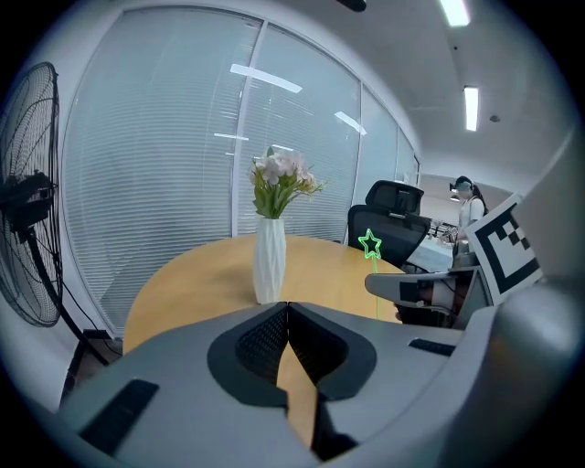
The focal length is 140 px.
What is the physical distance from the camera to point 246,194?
0.775m

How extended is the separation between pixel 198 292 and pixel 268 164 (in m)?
0.363

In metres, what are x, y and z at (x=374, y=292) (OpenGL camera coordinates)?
(0.095, -0.067, -0.138)

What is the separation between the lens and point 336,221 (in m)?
1.285

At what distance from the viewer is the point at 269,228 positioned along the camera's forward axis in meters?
0.262

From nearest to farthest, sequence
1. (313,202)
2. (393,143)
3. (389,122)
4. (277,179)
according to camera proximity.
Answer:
(277,179) < (313,202) < (389,122) < (393,143)

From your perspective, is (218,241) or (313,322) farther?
(218,241)

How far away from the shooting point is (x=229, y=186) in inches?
28.25

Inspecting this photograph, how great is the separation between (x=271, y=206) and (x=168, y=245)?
748mm

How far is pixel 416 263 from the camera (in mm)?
1083

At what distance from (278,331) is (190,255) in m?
0.578

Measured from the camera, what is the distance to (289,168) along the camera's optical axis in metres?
0.227

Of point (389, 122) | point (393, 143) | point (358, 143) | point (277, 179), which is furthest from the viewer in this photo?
point (393, 143)

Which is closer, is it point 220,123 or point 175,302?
point 175,302

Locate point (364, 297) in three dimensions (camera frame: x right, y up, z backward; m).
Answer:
(0.221, -0.195, -0.373)

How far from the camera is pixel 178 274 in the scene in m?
0.366

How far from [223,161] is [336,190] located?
926 millimetres

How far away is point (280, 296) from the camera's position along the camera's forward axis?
1.167 feet

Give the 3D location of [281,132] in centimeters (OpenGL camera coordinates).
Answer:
(-6.3, 64.8, -76.6)

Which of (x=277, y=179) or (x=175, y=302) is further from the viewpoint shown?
(x=175, y=302)

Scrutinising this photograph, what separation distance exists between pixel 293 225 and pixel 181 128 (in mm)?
921

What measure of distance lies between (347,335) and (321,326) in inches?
0.65

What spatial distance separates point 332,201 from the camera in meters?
1.176
